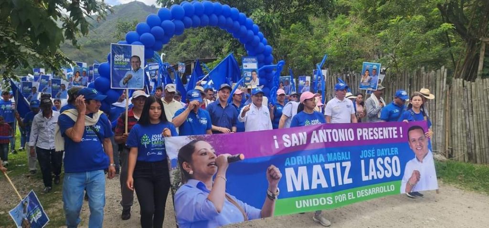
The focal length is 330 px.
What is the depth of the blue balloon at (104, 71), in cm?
617.6
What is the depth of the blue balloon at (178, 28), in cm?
760.5
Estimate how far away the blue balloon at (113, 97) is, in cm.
613.3
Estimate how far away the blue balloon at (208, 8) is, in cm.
833.6
